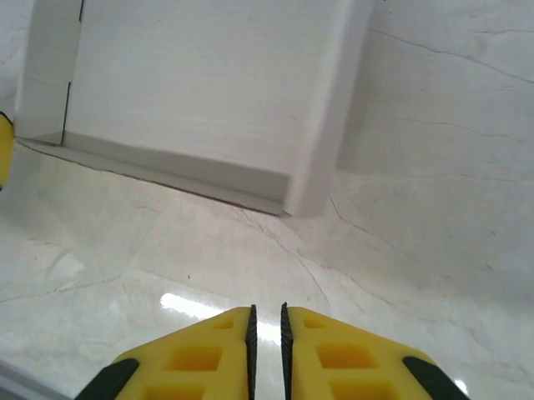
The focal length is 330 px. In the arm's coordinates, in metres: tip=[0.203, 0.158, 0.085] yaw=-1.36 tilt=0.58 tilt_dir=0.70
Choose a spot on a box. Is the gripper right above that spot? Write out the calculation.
Box: at (218, 99)
Going straight down, the gripper lands at: (313, 276)
Gap right in the image ≈ -0.052 m
Gap up in the image ≈ 0.098 m
Image right, in the arm's axes = (cos(yaw), sin(yaw)) = (cos(-1.36), sin(-1.36)) = (0.209, -0.978)
Image up, in the arm's axes = (-sin(yaw), cos(yaw)) = (0.978, 0.209)
Move = gap right × image right + gap up × image up = -0.052 × (0.209, -0.978) + 0.098 × (0.978, 0.209) = (0.085, 0.071) m
New position = tip + move = (0.203, 0.158) + (0.085, 0.071) = (0.288, 0.229) m
Length of the move = √(0.085² + 0.071²) = 0.111 m
Lined up (within 0.02 m)? 0.111 ≥ 0.02, so no
